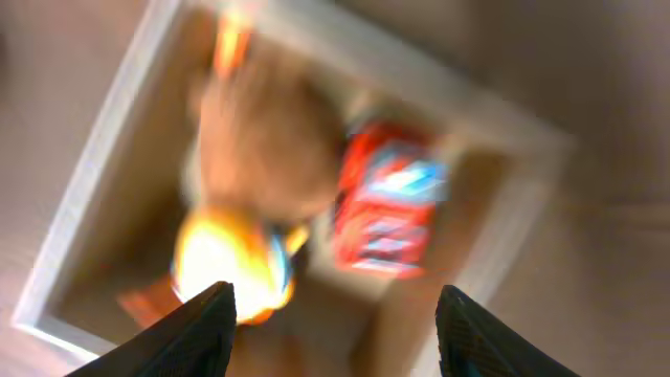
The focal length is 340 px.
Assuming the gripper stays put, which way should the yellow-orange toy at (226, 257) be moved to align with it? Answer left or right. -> right
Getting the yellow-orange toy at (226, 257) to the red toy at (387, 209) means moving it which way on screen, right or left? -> right
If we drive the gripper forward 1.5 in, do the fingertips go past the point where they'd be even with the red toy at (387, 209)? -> no
